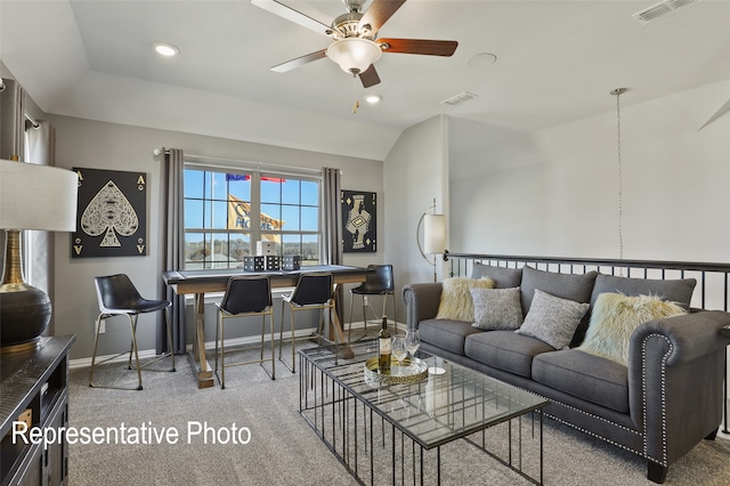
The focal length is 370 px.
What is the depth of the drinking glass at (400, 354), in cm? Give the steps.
Opposite edges: (397, 334), (397, 373)
Physical size ≈ 23.1 cm
Size in pixels = 373 - 334 = 39 px
Depth = focal length · physical size / size in pixels = 370 · 23.1 / 39 = 219.2 cm
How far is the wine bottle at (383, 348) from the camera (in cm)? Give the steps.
Opposite edges: (384, 315), (384, 374)
Physical size ≈ 33.0 cm
Size in pixels = 374 - 315 = 59 px
Depth = focal length · physical size / size in pixels = 370 · 33.0 / 59 = 206.9 cm
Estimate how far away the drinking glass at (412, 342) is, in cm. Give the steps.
Opposite edges: (412, 328), (412, 360)
Physical size ≈ 18.8 cm
Size in pixels = 360 - 328 = 32 px
Depth = focal length · physical size / size in pixels = 370 · 18.8 / 32 = 217.4 cm
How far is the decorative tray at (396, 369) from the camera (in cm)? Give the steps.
Opposite edges: (363, 369), (428, 373)
Physical size ≈ 36.5 cm
Size in pixels = √((428 - 363)² + (373 - 369)²) = 65 px
Depth = focal length · physical size / size in pixels = 370 · 36.5 / 65 = 207.8 cm
